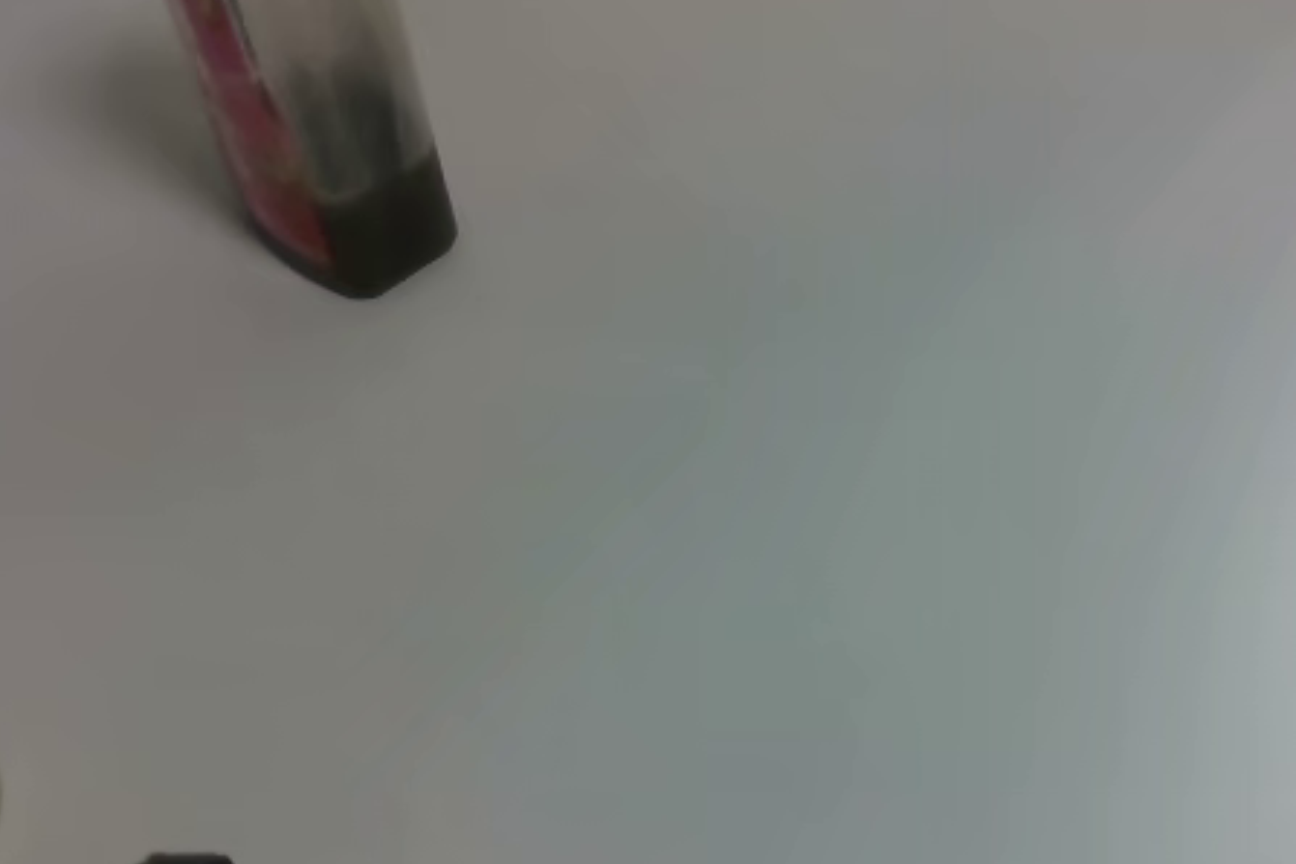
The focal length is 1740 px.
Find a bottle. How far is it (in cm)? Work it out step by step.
Position in the image: (285, 68)
Edges: (204, 95), (402, 29)
Span in the image = sqrt((402 - 204)**2 + (95 - 29)**2) = 209 px
Actual span ~ 5.4 cm
Distance = focal length * actual span / span in the image = 1740 * 5.4 / 209 = 45.0 cm
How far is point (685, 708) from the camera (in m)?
0.385
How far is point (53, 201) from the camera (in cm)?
48.7
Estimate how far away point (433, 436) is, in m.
0.434
